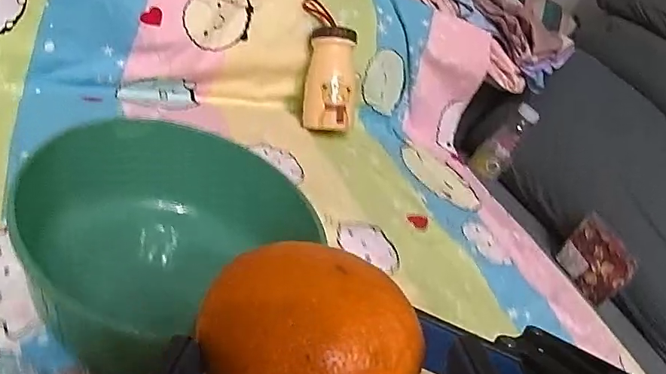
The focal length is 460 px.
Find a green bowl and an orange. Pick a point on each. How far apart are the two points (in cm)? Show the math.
Green bowl: pixel (127, 218), depth ≈ 34.4 cm
Orange: pixel (303, 330), depth ≈ 10.9 cm
Offset across the image ≈ 16.0 cm
Depth offset = 34.4 - 10.9 = 23.5 cm
Distance = √(offset across the image² + depth offset²) = √(16.0² + 23.5²) = 28.4 cm
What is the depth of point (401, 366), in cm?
11.7
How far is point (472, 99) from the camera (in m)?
0.845
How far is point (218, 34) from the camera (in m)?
0.525
